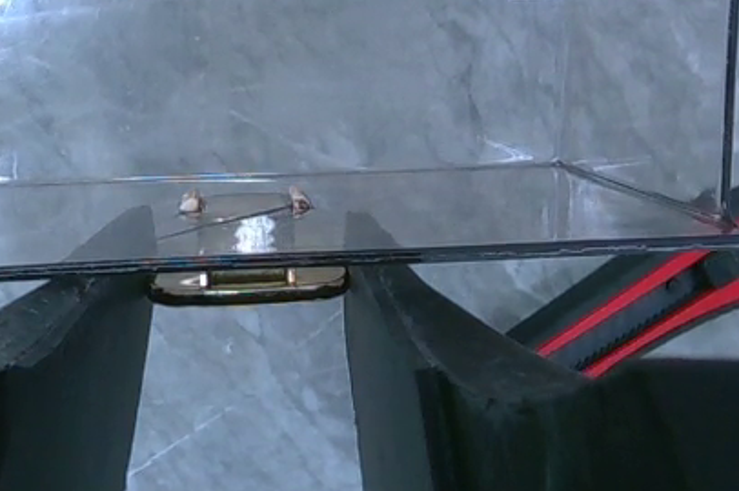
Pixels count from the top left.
**How far does the small metal latch at (x=204, y=286) sit to either side of the jaws (millimeters)? A rough figure will do.**
left: 7 mm

**From the camera, how far is the small metal latch at (x=204, y=286)?
[A] 66 mm [B] 34 mm [C] 129 mm**
[C]

